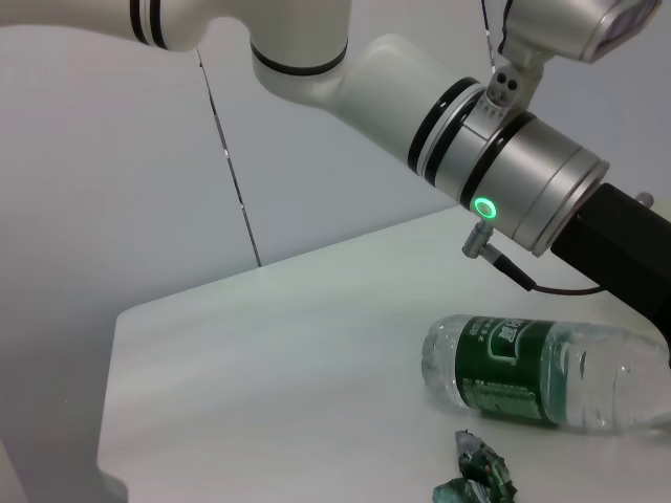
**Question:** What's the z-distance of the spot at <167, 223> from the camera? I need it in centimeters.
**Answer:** That's 84.6 cm.

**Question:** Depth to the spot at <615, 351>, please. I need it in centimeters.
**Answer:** Somewhere near 34.9 cm.

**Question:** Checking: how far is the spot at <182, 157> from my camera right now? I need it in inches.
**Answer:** It's roughly 32.8 in from the lens.

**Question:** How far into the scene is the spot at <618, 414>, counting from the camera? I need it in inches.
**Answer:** The camera is 13.6 in from the spot at <618, 414>.

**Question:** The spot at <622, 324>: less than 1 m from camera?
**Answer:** Yes.

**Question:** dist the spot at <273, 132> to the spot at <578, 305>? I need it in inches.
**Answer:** Roughly 18.9 in.

